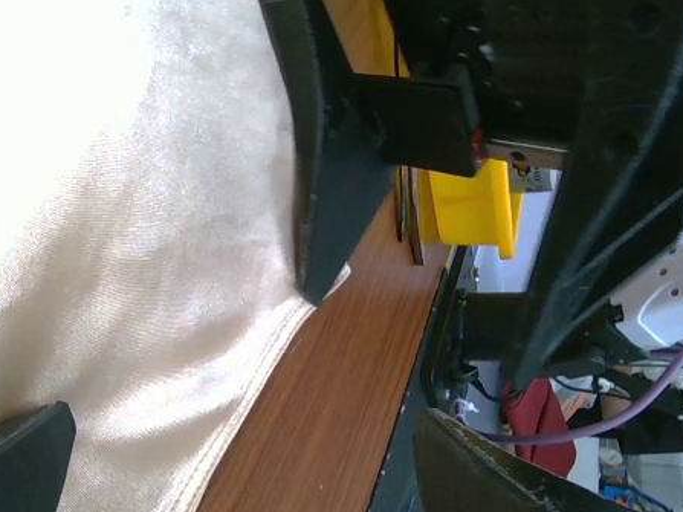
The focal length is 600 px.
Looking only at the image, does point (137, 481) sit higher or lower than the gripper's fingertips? lower
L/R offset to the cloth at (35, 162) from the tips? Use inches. left 1.9 in
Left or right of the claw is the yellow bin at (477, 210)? right
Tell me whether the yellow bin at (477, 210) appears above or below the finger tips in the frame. above
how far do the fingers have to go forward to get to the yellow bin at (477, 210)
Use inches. 12.4 in
